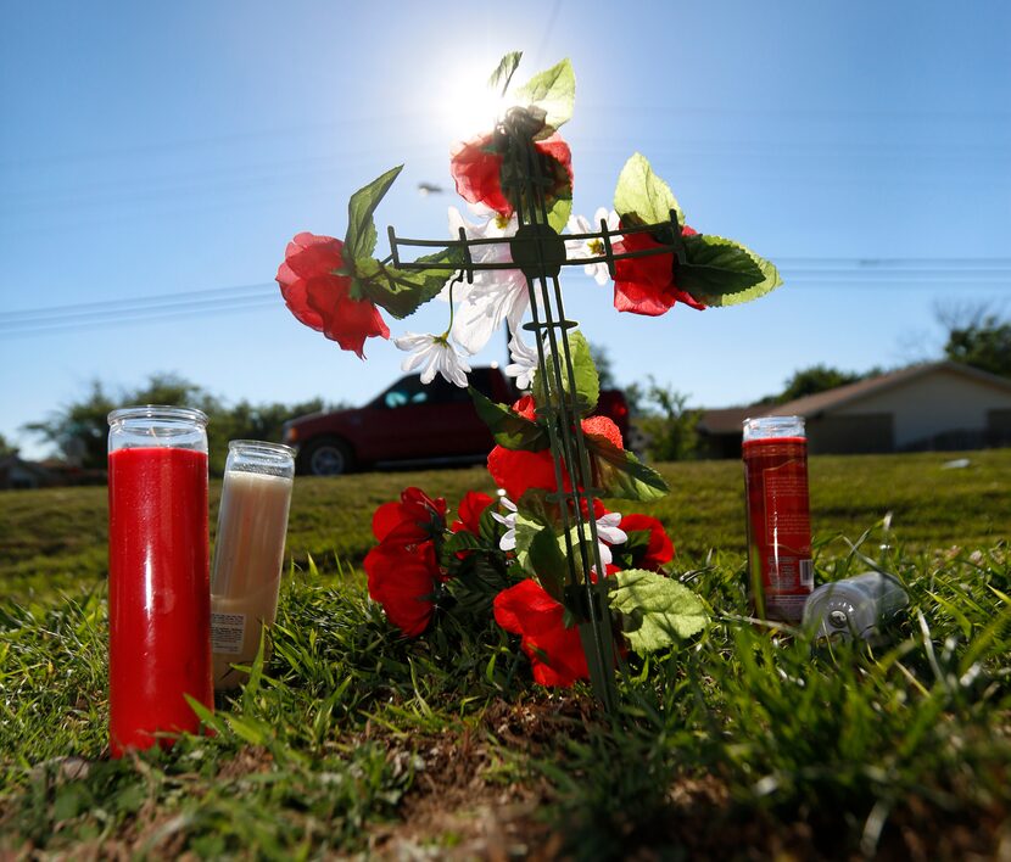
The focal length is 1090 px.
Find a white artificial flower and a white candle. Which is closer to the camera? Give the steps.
White artificial flower: at (487, 283), depth ≈ 67.4 cm
White candle: at (247, 563), depth ≈ 83.3 cm
Comparison: 67.4 < 83.3
Closer: white artificial flower
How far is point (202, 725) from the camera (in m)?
0.717
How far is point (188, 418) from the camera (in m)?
0.732
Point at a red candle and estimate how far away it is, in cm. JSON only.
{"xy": [157, 574], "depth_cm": 70.9}
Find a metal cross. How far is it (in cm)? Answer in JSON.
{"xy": [554, 367], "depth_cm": 66.9}
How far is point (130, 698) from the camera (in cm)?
70.8
